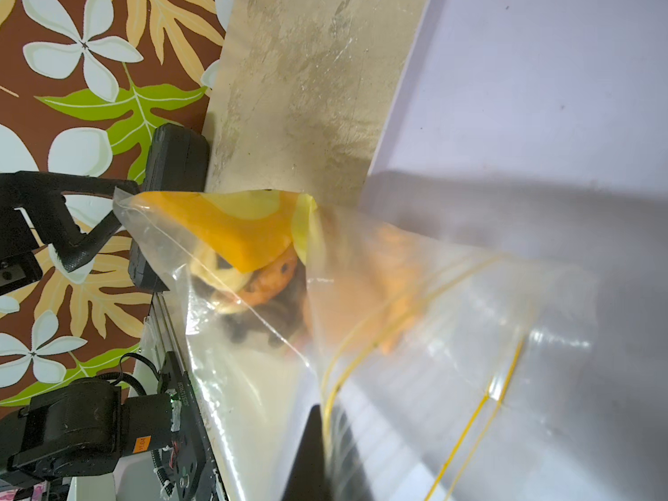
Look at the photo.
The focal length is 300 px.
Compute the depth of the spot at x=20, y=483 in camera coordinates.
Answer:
approx. 282 mm
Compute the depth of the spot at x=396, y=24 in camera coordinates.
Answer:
approx. 206 mm
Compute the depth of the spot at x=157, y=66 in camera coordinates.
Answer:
approx. 513 mm
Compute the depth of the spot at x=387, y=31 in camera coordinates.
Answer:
approx. 212 mm
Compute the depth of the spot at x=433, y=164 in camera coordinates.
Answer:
approx. 164 mm
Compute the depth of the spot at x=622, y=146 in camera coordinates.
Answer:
approx. 109 mm
